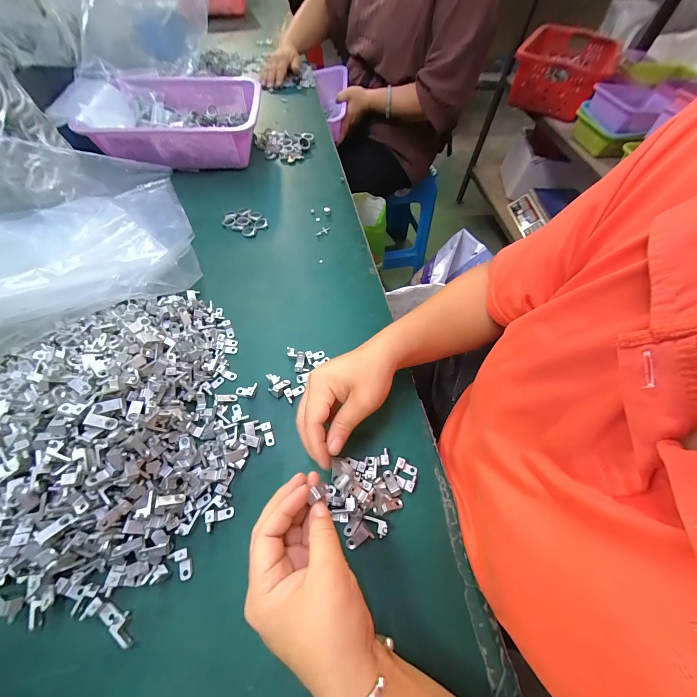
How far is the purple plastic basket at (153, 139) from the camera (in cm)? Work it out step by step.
Opposite edges: (68, 122), (256, 122)
Real size ≈ 35.7 cm
Size in pixels = 256 − 68 = 188 px
Focal length ≈ 290 px
Depth = focal length × real size / size in pixels = 290 × 35.7 / 188 = 55.1 cm
